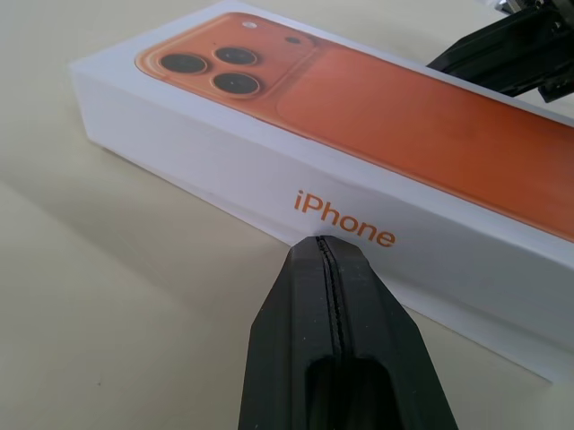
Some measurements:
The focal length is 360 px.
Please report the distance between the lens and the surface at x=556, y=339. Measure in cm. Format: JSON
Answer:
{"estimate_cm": 9.0}
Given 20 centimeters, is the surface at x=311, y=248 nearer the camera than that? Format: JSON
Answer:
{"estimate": true}
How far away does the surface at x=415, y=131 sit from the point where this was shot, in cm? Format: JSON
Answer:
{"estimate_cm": 10.4}
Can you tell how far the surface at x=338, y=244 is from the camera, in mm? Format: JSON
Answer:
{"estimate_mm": 88}
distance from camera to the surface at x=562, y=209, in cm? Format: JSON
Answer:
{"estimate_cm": 8.8}
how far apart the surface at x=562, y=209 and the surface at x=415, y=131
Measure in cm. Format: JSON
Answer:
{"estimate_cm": 4.2}
